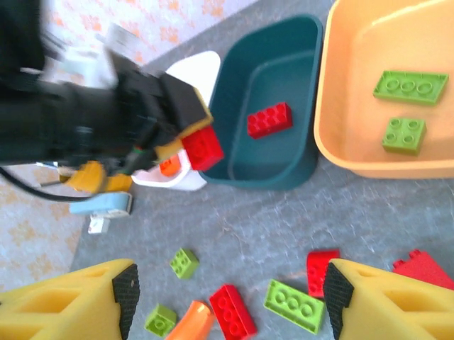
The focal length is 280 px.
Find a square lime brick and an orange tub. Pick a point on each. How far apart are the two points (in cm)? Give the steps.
Square lime brick: at (406, 132), depth ≈ 27.6 cm
Orange tub: at (374, 37), depth ≈ 35.6 cm
Offset in the image plane ≈ 13.5 cm
Depth offset = 35.6 - 27.6 = 8.0 cm
Total distance = √(offset in the image plane² + depth offset²) = √(13.5² + 8.0²) = 15.7 cm
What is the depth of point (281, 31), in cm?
39.9
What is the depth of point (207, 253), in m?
0.406
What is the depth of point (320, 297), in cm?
28.4
